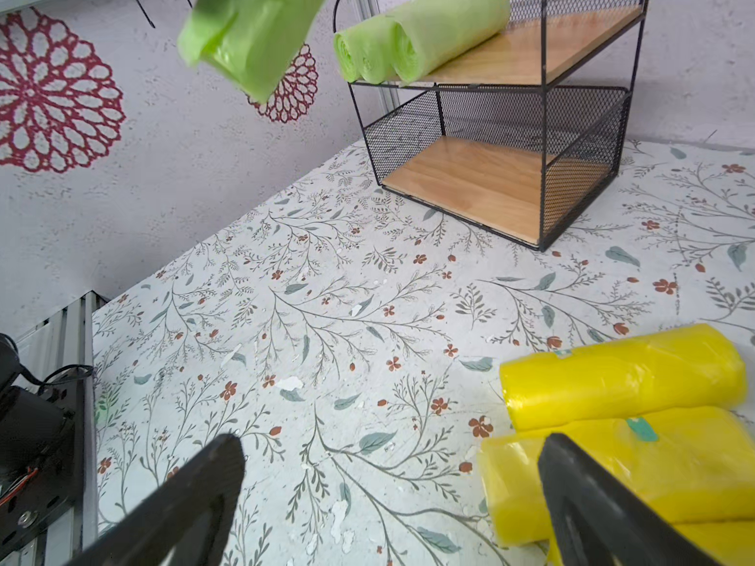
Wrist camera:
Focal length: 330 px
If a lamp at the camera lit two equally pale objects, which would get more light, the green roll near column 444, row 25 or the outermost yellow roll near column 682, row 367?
The outermost yellow roll
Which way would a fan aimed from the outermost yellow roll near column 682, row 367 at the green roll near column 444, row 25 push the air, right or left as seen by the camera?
Left
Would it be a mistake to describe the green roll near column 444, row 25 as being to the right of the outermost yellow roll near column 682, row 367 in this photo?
Yes
